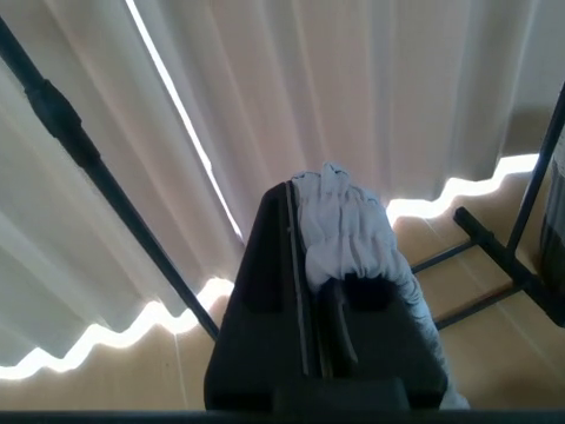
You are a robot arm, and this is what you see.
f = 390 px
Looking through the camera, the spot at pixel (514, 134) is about 113.4 cm away.
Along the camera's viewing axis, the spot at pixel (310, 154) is 93.7 cm out.
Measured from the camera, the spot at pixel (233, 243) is 102.7 cm away.
